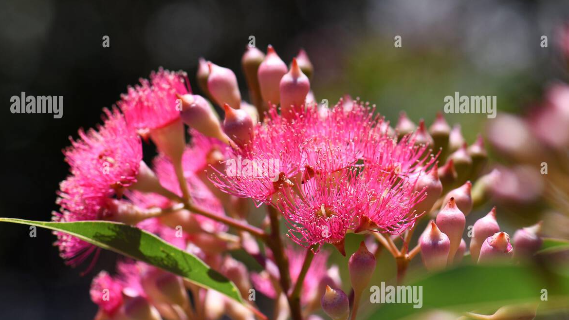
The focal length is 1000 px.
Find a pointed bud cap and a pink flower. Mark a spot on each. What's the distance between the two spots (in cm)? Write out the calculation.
Pointed bud cap: at (452, 226), depth ~ 23.9 cm
Pink flower: at (106, 155), depth ~ 27.3 cm
Difference across the image ~ 8.9 cm
Depth difference = 27.3 - 23.9 = 3.4 cm
Total distance = sqrt(difference across the image**2 + depth difference**2) = sqrt(8.9**2 + 3.4**2) = 9.5 cm
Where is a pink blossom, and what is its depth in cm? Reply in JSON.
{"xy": [155, 100], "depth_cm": 27.0}
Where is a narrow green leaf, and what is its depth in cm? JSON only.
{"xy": [140, 250], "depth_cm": 24.7}
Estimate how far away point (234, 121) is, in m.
0.245
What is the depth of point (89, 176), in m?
0.268
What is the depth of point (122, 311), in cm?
28.4
